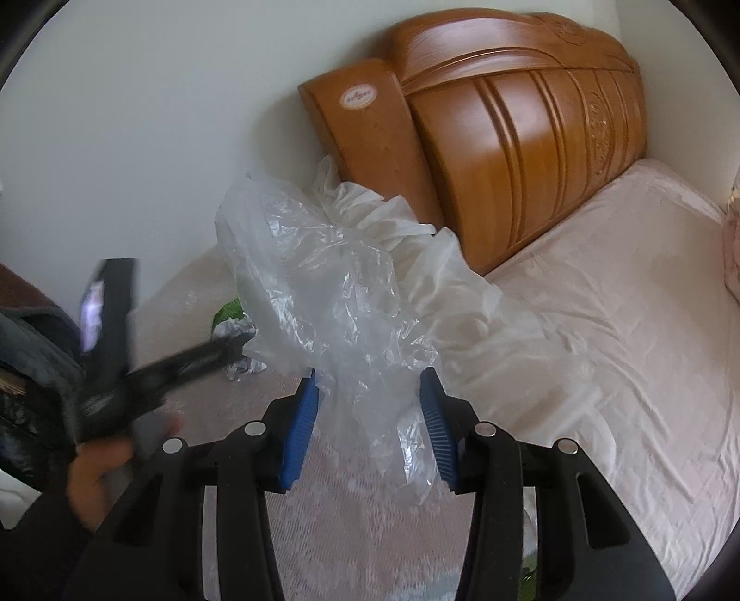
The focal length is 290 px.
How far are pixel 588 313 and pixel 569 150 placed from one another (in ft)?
1.32

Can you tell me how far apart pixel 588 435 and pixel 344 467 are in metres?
0.19

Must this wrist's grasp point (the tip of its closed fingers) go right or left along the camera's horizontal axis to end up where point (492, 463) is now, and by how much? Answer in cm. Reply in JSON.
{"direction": "right", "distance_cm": 3.0}

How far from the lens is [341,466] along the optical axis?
0.664 ft

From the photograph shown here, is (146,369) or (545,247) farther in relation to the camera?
(545,247)

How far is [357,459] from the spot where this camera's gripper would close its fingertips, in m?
0.11

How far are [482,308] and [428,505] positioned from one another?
0.17 metres

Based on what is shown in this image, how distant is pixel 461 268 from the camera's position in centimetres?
27.4

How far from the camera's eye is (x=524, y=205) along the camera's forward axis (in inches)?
21.24

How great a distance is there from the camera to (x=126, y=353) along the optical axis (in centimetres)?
12.3

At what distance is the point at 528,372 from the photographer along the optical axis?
0.18 m

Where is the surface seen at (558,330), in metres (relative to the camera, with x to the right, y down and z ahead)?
(0.392, 0.055, 0.499)

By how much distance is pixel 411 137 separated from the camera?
407 mm

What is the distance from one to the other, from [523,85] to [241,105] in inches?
21.67

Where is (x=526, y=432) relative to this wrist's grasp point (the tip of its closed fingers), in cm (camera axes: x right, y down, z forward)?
(10.9, 5.3, 3.5)

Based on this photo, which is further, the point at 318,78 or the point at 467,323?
the point at 318,78

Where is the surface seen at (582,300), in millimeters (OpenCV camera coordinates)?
(481, -10, 515)

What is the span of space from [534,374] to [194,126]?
56.6 centimetres

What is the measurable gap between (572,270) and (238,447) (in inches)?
28.98

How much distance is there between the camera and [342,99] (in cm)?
33.8

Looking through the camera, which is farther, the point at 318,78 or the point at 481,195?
the point at 481,195

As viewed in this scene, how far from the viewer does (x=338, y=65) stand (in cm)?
37.0

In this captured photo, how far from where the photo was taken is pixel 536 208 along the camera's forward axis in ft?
1.85

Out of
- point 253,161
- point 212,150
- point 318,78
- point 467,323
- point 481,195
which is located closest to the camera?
point 467,323

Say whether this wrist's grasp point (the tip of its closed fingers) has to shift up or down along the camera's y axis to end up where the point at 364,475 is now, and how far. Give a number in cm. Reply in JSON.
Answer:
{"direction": "down", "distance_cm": 9.6}

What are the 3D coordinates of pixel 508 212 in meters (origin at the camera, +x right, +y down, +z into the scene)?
(0.295, -0.194, 0.533)

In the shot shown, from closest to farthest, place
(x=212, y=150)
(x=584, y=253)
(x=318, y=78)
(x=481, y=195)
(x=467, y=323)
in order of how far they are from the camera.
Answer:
(x=467, y=323), (x=318, y=78), (x=212, y=150), (x=481, y=195), (x=584, y=253)
